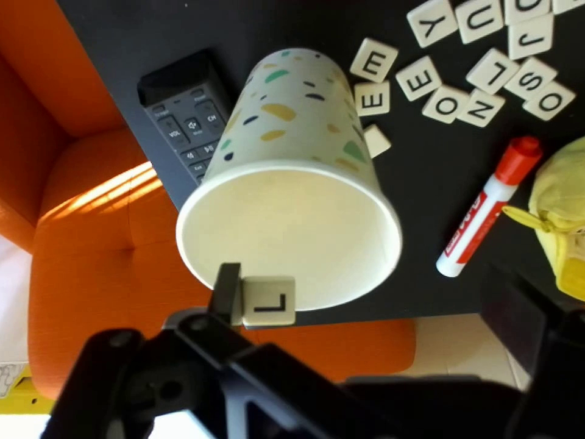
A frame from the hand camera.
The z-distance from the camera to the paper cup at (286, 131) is 16 cm.
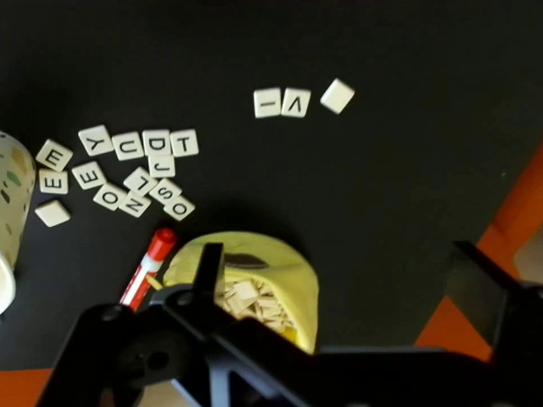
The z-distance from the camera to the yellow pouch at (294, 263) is 36 cm.
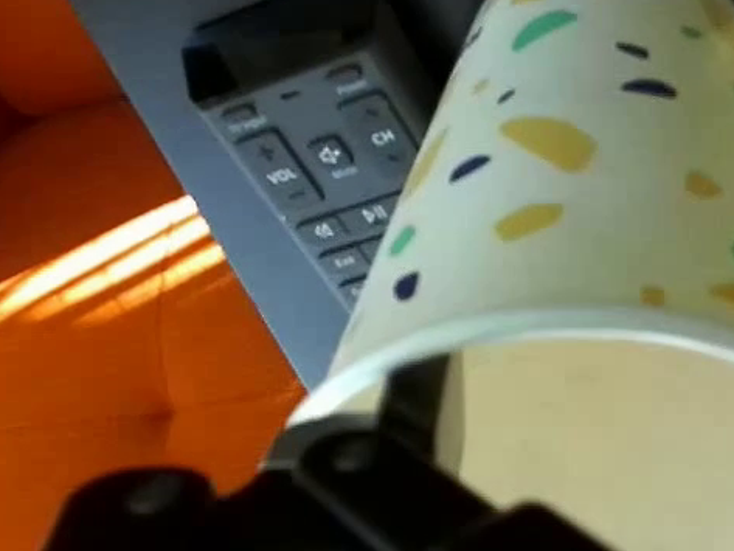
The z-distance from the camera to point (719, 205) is 14 cm.
